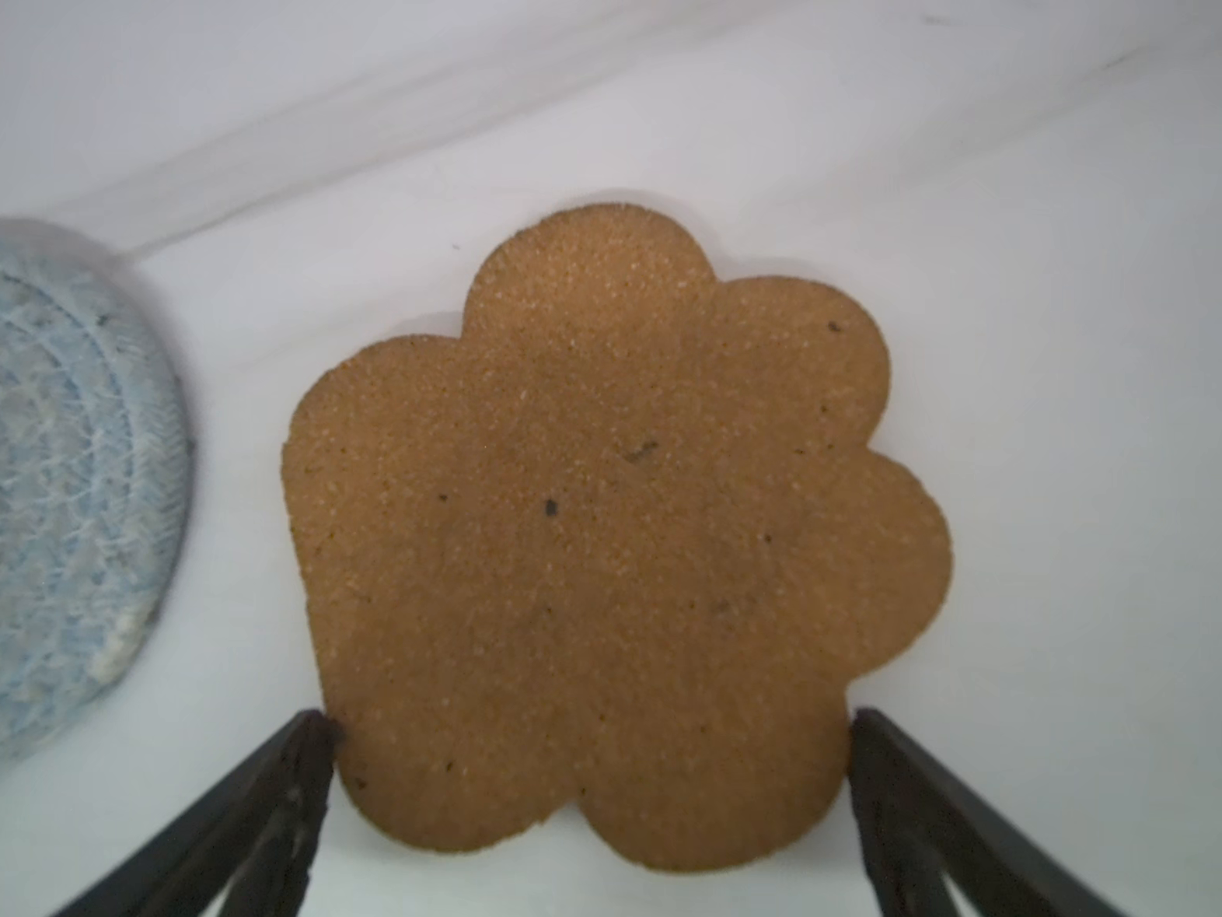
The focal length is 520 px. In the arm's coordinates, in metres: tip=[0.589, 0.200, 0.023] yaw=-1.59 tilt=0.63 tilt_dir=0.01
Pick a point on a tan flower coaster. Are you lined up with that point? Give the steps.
Tan flower coaster: pixel (607, 526)
Where the gripper would land, going straight down: (588, 746)
Gap right in the image ≈ 0.004 m
Gap up in the image ≈ 0.037 m
Image right, in the arm's axes = (cos(yaw), sin(yaw)) = (cos(-1.59), sin(-1.59)) = (-0.019, -1.000)
Image up, in the arm's axes = (-sin(yaw), cos(yaw)) = (1.000, -0.019)
Move = gap right × image right + gap up × image up = 0.004 × (-0.019, -1.000) + 0.037 × (1.000, -0.019) = (0.037, -0.005) m
Goal = tip + move = (0.589, 0.200) + (0.037, -0.005) = (0.626, 0.195) m
Length of the move = √(0.037² + (-0.005)²) = 0.037 m
Lined up (within 0.02 m)? 0.037 ≥ 0.02, so no
